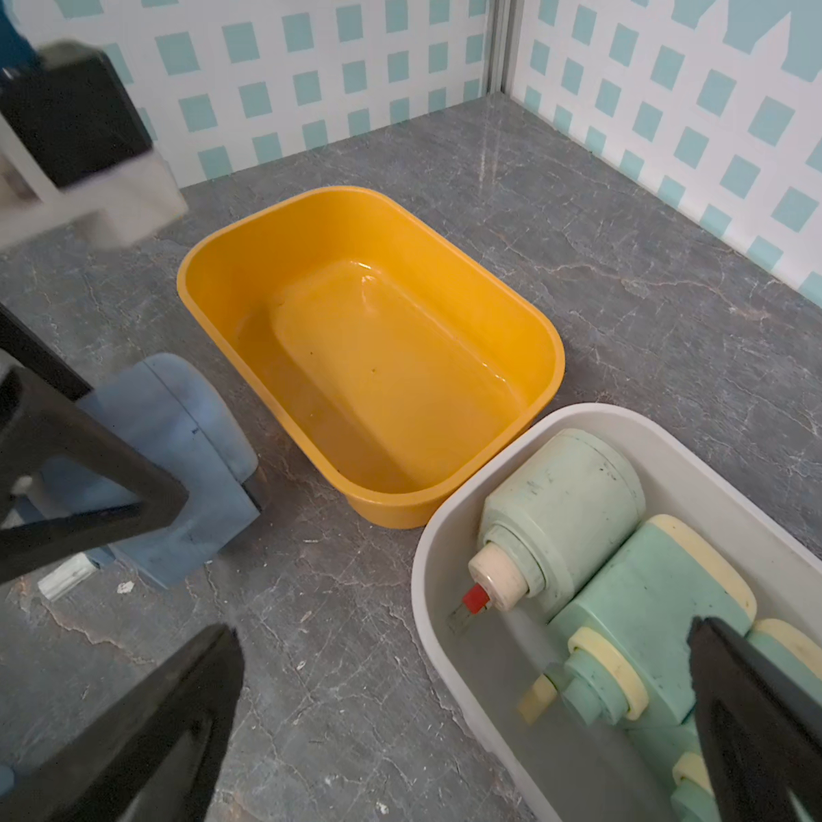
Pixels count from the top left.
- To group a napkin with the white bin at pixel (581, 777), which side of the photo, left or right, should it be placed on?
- right
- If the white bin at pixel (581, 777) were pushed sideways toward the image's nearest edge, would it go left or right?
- right
